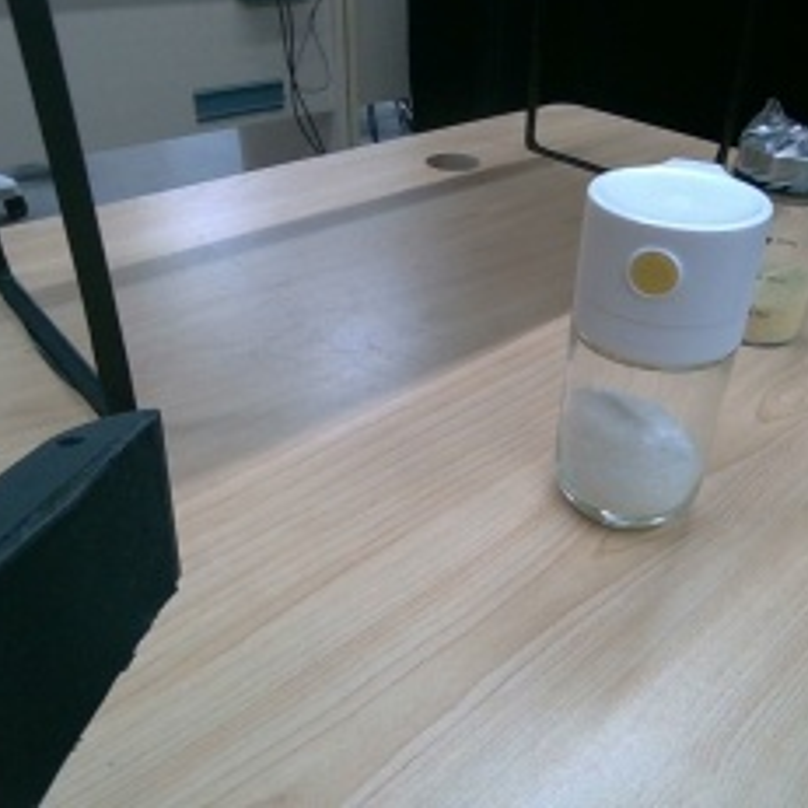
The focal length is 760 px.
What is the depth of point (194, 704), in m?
0.273
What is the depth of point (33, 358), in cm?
46.4
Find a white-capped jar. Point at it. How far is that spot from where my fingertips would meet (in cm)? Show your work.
Where the fingertips would meet: pixel (516, 441), depth ~ 11.4 cm
White-capped jar: pixel (655, 344), depth ~ 29.1 cm
Forward = object depth - fingertip depth = 29.1 - 11.4 = 17.7 cm
Right of the fingertips ~ 6.8 cm
Down from the fingertips ~ -2.5 cm
Distance = sqrt(forward**2 + right**2 + down**2) = sqrt(17.7**2 + 6.8**2 + (-2.5)**2) = 19.1 cm
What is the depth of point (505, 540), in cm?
35.0
